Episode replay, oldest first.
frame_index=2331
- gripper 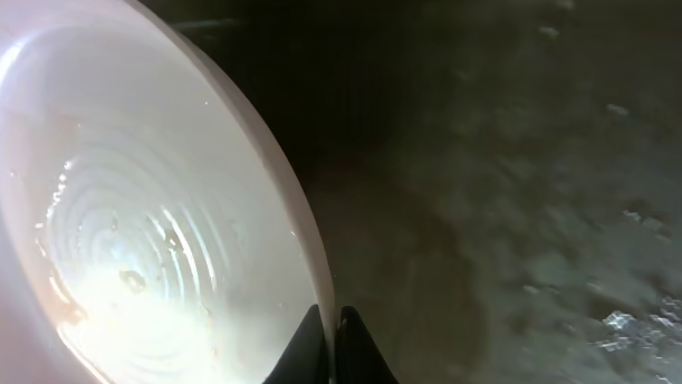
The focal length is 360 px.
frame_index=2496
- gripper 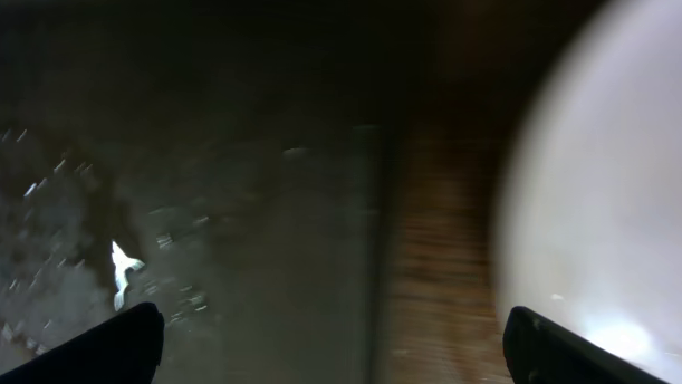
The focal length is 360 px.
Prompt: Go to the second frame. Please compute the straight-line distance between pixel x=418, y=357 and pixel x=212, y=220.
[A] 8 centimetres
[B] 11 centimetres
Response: B

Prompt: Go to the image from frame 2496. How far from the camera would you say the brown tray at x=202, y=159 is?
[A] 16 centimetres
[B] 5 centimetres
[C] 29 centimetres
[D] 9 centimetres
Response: A

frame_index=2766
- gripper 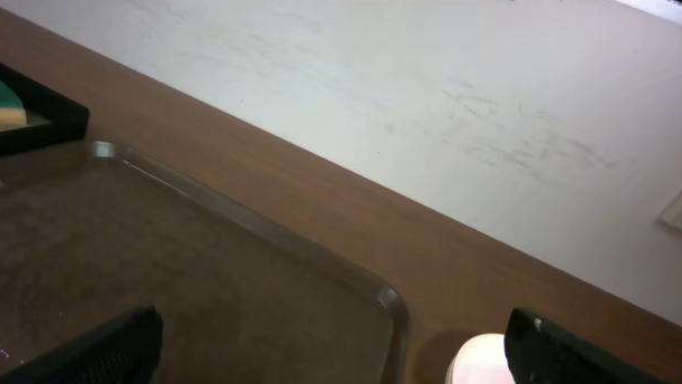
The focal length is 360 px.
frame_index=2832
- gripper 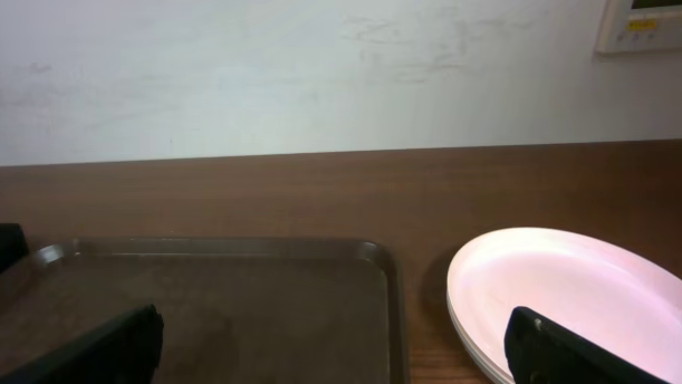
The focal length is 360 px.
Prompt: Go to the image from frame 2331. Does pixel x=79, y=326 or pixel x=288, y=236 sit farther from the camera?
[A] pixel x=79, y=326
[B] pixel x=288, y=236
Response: A

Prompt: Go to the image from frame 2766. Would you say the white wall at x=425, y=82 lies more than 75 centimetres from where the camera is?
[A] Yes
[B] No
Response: B

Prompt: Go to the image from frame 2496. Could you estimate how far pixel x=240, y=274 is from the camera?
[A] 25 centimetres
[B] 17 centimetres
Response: B

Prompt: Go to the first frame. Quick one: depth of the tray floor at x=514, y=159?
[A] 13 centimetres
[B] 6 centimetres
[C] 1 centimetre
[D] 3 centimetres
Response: A

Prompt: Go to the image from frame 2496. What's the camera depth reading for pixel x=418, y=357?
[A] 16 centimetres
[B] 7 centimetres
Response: A

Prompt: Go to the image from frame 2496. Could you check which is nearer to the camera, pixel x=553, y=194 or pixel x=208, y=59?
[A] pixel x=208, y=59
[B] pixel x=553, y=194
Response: B

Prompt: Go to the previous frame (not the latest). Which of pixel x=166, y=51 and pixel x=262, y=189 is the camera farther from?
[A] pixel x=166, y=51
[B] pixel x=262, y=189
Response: A

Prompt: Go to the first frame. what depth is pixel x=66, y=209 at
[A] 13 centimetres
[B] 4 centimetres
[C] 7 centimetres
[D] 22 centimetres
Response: A

